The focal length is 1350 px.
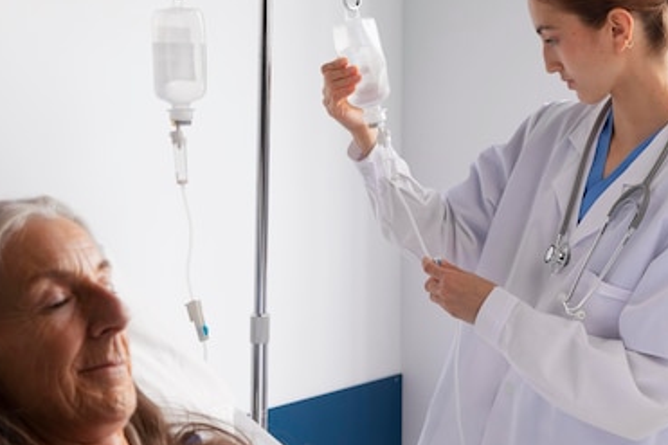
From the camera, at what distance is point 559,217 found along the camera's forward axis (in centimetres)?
218

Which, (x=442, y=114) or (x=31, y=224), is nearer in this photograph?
(x=31, y=224)

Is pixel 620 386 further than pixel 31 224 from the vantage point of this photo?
Yes

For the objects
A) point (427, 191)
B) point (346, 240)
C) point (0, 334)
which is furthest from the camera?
point (346, 240)

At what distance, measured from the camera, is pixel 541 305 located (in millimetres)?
2127

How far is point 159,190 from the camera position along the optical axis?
2518mm

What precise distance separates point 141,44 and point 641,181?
3.10 feet

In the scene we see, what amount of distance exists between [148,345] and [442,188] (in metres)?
1.54

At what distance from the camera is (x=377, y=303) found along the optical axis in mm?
3229

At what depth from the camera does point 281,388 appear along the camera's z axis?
2867mm

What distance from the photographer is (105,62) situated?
93.6 inches

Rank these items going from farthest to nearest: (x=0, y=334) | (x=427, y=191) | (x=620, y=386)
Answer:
(x=427, y=191) > (x=620, y=386) > (x=0, y=334)

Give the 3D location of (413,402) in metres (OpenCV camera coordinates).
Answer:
(0.20, 0.45, 3.34)

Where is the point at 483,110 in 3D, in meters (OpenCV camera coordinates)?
(0.36, -0.27, 3.19)

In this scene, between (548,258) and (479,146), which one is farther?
(479,146)

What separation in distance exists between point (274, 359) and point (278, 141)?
1.51 feet

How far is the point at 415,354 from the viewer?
10.9 ft

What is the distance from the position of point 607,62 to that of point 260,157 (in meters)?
0.61

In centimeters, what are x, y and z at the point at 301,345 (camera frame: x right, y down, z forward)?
(-7, 27, 294)

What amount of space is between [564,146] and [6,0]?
3.08 feet

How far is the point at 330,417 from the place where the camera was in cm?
302

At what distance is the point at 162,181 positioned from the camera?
2.52m

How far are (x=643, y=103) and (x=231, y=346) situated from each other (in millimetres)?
1026
